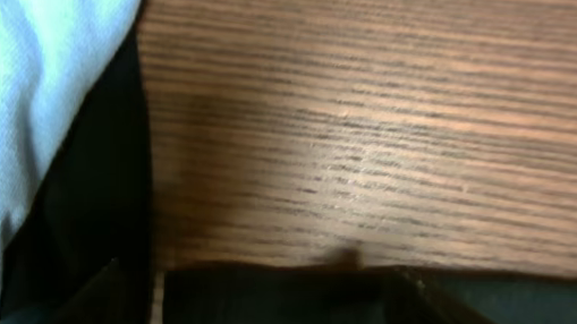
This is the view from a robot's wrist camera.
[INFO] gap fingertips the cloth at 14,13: 0.091 m
